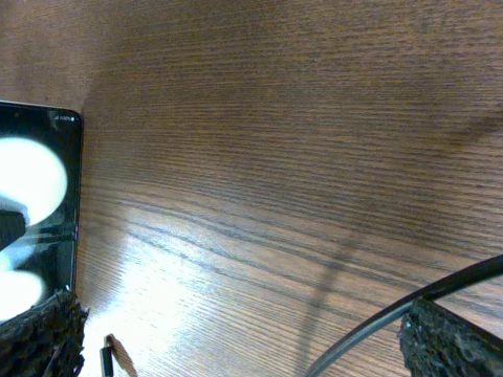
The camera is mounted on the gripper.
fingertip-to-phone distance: 7.1 in
